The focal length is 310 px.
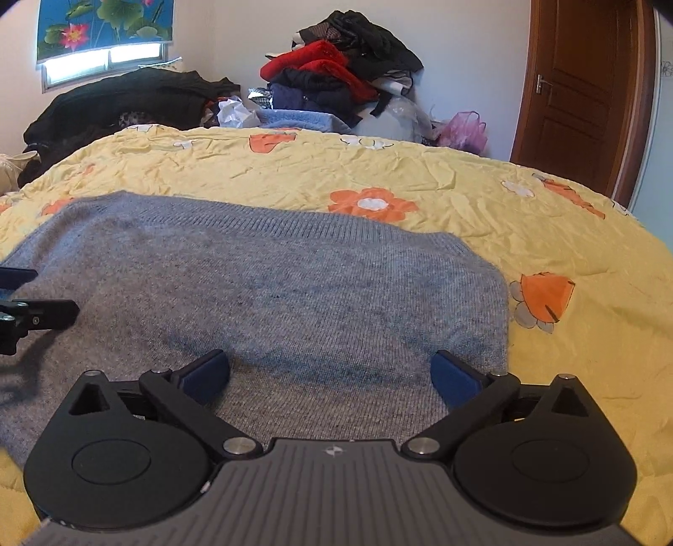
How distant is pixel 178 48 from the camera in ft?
6.240

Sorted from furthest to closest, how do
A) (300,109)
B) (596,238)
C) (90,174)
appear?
1. (300,109)
2. (90,174)
3. (596,238)

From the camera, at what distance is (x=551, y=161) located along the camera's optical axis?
1.746m

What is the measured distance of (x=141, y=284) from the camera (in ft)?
0.540

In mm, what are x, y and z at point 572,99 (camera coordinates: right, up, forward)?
(1684, 1276, 1426)

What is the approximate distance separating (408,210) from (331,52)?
5.283 ft

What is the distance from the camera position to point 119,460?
0.042m

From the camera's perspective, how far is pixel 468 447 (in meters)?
0.053

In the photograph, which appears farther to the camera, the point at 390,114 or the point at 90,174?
the point at 390,114

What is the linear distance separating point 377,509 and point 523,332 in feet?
0.586

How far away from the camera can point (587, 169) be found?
1.634m

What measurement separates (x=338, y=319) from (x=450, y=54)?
2363mm

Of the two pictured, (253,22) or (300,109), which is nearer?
(300,109)

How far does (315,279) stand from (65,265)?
0.190 metres

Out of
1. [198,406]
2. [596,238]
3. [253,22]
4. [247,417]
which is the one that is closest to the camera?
[198,406]

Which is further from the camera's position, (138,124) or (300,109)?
(300,109)

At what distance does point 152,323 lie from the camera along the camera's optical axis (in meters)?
0.145

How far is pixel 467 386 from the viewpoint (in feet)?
0.312

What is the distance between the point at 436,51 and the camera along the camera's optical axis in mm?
1698

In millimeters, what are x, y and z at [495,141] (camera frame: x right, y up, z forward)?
(1182, 1013, 1902)

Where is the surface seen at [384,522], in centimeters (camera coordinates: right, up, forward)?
(0.8, -3.7, 3.7)

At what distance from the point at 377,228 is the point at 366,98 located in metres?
1.704
